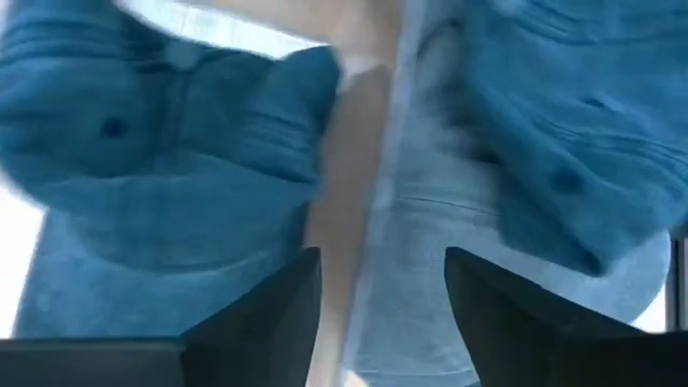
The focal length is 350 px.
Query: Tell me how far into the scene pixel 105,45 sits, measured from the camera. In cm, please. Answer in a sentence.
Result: I'd say 11.8 centimeters.
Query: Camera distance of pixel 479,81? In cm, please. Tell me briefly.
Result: 12.9 centimeters or so.
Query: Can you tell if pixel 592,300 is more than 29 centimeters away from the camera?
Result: no
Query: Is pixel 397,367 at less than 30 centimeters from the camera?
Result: yes
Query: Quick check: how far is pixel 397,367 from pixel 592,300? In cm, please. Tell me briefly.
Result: approx 9.0 centimeters
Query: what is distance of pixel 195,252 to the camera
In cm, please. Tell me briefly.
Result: 12.1 centimeters.
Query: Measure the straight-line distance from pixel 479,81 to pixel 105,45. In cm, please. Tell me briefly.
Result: Just about 13.3 centimeters.
